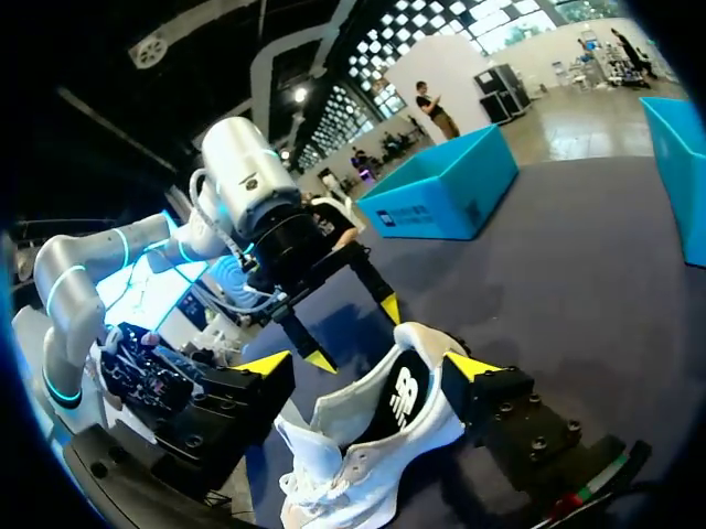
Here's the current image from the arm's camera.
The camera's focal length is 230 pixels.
Q1. depth check: the spot at (341, 97) vs the spot at (312, 327), which is farther
Format: JSON
A1. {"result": "spot at (341, 97)"}

Q2. Give me the range from the camera to the spot at (173, 282). (Unit: cm) Roughly is fine. Format: JSON
A2. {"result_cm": 132}

Q3. Give the depth of the spot at (302, 96) relative to the camera. (Unit: cm) Roughly is fine. Format: JSON
A3. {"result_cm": 573}

Q4. At what distance from the camera does the spot at (492, 250) appear? (Unit: cm) Roughly is fine. Format: JSON
A4. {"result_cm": 36}

Q5. camera to the spot at (288, 284) distance pls
(Unit: cm) Roughly is fine. Format: JSON
A5. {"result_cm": 25}

